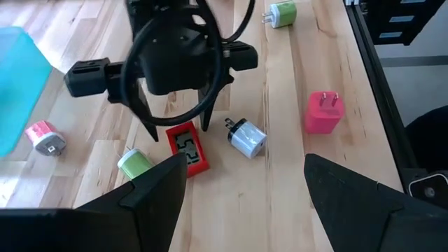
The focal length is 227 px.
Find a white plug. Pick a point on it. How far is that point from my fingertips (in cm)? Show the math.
Where the fingertips would meet: at (245, 167), depth: about 11.0 cm
White plug: at (246, 137), depth: about 24.6 cm
Ahead = object depth - fingertip depth = 24.6 - 11.0 = 13.6 cm
Right of the fingertips: about 1.3 cm
Down from the fingertips: about -0.9 cm
Straight-line distance = sqrt(ahead^2 + right^2 + down^2) = sqrt(13.6^2 + 1.3^2 + (-0.9)^2) = 13.7 cm
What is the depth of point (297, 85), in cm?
30.8
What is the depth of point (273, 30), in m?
0.364
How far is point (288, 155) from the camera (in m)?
0.263
